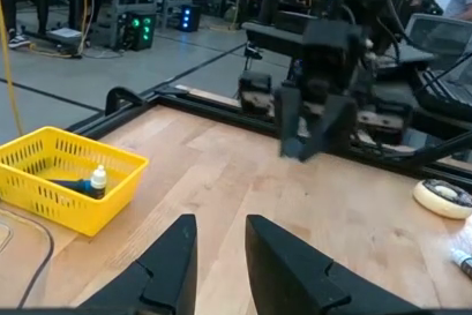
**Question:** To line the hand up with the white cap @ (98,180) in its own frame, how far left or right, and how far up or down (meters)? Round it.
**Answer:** 0.11 m left / 0.11 m down.

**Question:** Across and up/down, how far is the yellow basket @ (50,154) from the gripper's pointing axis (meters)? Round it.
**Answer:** 0.19 m left / 0.10 m down.

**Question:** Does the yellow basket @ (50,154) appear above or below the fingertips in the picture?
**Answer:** Above.

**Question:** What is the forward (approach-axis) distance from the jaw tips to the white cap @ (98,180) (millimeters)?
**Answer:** 299 mm.

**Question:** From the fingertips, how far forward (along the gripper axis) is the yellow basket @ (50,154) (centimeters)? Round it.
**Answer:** 36 cm.

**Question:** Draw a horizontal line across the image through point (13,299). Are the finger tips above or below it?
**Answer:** Above.

